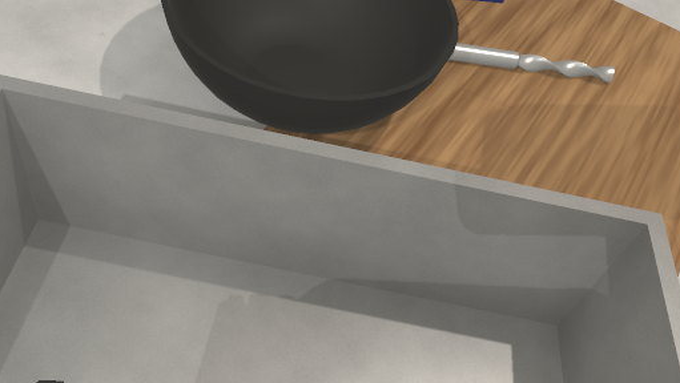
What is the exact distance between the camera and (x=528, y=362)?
0.277 metres

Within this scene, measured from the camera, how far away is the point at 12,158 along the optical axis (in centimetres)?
24.2

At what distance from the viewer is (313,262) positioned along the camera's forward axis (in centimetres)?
27.7

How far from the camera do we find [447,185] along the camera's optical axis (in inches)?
9.18

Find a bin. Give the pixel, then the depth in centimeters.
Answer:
(266, 290), 27.6 centimeters

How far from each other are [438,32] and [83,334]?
0.732 feet

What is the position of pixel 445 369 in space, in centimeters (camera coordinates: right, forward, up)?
(4.2, 26.8, -7.1)

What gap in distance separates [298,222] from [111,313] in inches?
3.20

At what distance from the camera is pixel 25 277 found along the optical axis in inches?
10.22

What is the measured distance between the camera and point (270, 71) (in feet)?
1.192

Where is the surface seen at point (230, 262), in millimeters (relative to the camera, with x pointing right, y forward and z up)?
(-46, 281, -30)

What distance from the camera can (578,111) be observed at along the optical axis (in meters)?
0.395

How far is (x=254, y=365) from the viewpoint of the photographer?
254mm

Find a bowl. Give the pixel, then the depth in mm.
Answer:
(312, 40), 385 mm

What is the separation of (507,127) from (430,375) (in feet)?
0.541

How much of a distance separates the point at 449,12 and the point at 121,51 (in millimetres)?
175
